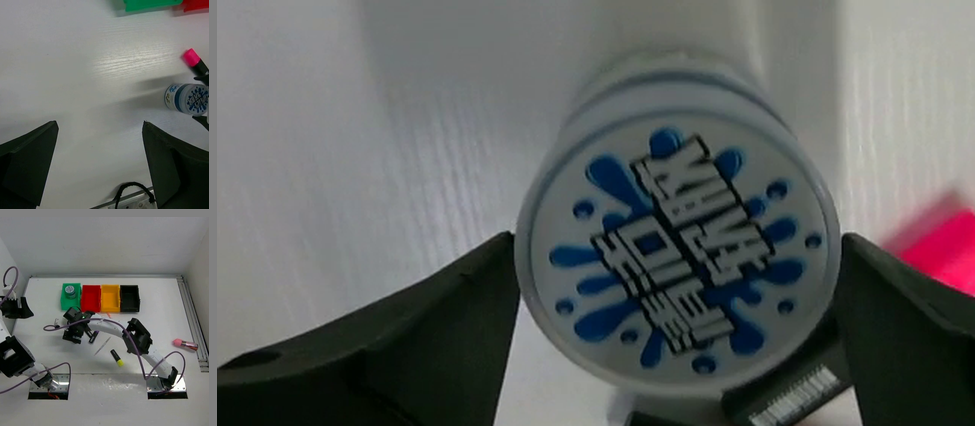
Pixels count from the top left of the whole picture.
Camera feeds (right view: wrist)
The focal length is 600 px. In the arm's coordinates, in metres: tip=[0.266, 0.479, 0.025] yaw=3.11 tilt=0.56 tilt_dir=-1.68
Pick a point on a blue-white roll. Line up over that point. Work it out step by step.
Blue-white roll: at (677, 258)
Going straight down, the gripper lands at: (675, 245)
Error right in the image ≈ -0.001 m
Error up in the image ≈ 0.012 m (measured parallel to the ground, though from here the point appears below the landing spot)
Image right, in the arm's axes = (cos(yaw), sin(yaw)) = (cos(3.11), sin(3.11)) = (-1.000, 0.032)
Image up, in the arm's axes = (-sin(yaw), cos(yaw)) = (-0.032, -1.000)
Move = error right · image right + error up · image up = -0.001 · (-1.000, 0.032) + 0.012 · (-0.032, -1.000) = (0.001, -0.012) m
New position = tip + move = (0.266, 0.479) + (0.001, -0.012) = (0.267, 0.467) m
Length of the move = √(0.001² + (-0.012)²) = 0.012 m
Lined up to begin with (within 0.02 m)? 0.012 < 0.02, so yes
